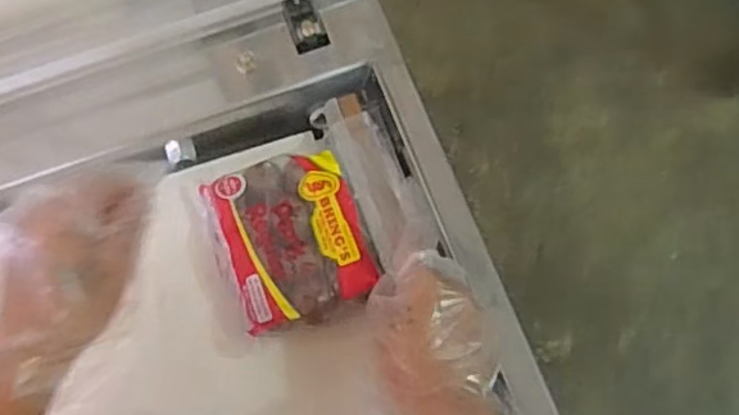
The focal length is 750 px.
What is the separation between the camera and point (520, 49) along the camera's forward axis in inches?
55.49

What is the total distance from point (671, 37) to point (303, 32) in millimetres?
1066

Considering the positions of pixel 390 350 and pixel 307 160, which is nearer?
pixel 390 350

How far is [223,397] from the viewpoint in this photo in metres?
0.536

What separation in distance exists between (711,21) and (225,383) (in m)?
1.256

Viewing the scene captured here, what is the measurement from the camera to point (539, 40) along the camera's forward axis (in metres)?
1.417

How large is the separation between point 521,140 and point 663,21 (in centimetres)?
38.1

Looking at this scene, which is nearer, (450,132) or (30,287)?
(30,287)

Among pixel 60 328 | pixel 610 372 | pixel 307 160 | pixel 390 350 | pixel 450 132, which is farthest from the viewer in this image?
pixel 450 132

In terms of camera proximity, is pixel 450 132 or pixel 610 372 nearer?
pixel 610 372

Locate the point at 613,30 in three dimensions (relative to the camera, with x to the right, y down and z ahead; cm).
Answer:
(46.4, -33.7, 142.5)

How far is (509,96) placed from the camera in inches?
54.18

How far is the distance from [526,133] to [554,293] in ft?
0.962

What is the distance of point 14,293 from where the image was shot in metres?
0.413

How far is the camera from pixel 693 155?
132.8 cm

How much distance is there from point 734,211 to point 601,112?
0.284 meters

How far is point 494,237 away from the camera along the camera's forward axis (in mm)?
1329

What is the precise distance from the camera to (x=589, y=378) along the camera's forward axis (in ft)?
4.073

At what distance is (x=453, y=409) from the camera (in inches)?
16.57

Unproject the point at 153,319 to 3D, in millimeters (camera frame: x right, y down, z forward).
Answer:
(-160, 83, 557)

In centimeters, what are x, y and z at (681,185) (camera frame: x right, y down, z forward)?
(54.6, -3.9, 131.3)

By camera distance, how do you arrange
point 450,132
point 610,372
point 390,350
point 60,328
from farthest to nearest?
point 450,132, point 610,372, point 390,350, point 60,328

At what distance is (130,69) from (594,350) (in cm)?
90.1
